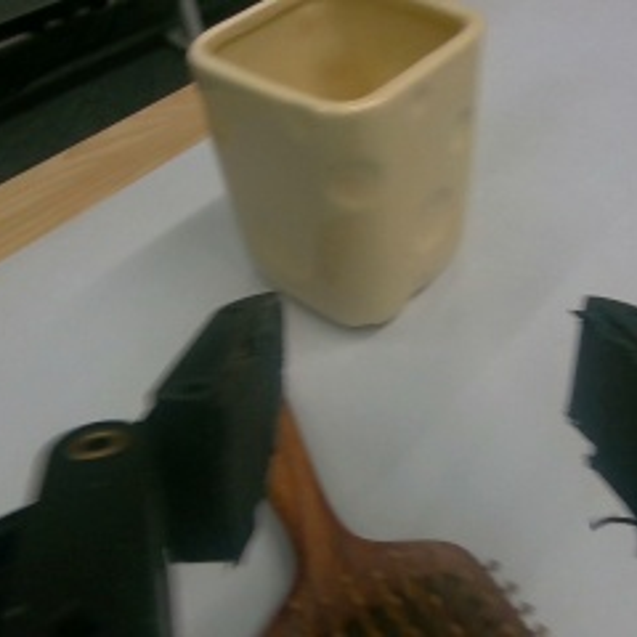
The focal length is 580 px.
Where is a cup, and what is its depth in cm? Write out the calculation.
Position in the image: (341, 78)
Edge pixels: (221, 163), (468, 163)
Apparent span = 468 - 221 = 247 px
Real span ≈ 9.6 cm
Depth = focal length × real span / apparent span = 580 × 9.6 / 247 = 22.5 cm
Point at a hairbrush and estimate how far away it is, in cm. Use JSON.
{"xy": [375, 590], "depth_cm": 17.4}
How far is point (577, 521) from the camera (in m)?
0.201
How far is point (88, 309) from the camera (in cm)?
27.3
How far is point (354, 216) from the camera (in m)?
0.198
